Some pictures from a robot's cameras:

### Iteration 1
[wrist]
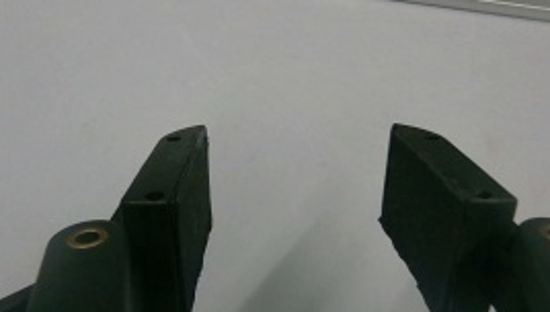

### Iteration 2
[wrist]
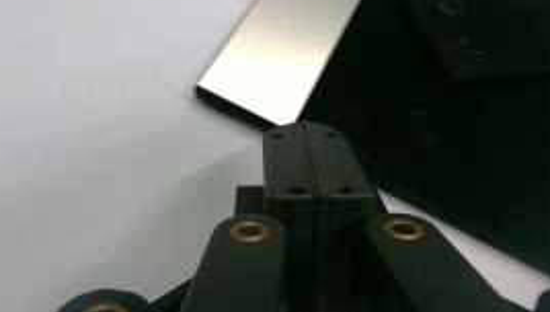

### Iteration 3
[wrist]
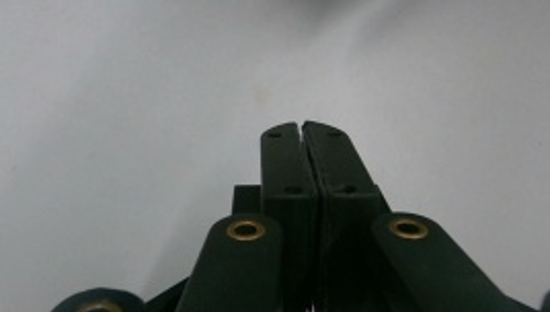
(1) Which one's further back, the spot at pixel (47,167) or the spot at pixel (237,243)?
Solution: Comparing how far the spot at pixel (47,167) and the spot at pixel (237,243) are from the camera, the farther is the spot at pixel (47,167).
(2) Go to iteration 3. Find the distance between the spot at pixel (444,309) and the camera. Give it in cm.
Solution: Judging by eye, the spot at pixel (444,309) is 5.7 centimeters from the camera.
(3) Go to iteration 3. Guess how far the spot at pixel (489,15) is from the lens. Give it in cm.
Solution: Judging by eye, the spot at pixel (489,15) is 21.9 centimeters from the camera.
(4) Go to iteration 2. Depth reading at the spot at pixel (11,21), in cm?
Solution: The photo places the spot at pixel (11,21) at a depth of 12.7 centimeters.
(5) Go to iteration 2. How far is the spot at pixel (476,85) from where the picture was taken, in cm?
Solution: The z-distance from the camera to the spot at pixel (476,85) is 15.3 centimeters.
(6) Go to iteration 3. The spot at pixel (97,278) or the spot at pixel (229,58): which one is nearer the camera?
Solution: Comparing the spot at pixel (97,278) and the spot at pixel (229,58), the smaller distance from the camera belongs to the spot at pixel (97,278).
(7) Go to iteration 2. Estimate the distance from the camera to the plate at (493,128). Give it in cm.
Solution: The photo places the plate at (493,128) at a depth of 14.6 centimeters.
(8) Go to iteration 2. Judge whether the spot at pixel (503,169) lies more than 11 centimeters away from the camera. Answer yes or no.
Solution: Yes.
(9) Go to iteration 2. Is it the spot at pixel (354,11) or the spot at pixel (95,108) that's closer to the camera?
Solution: Between the spot at pixel (354,11) and the spot at pixel (95,108), the lens is nearest to the spot at pixel (95,108).
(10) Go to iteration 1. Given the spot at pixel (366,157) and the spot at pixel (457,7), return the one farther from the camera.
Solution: Depth comparison of the spot at pixel (366,157) and the spot at pixel (457,7): the farther is the spot at pixel (457,7).
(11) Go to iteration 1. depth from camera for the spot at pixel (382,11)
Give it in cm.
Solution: Judging by eye, the spot at pixel (382,11) is 21.6 centimeters from the camera.
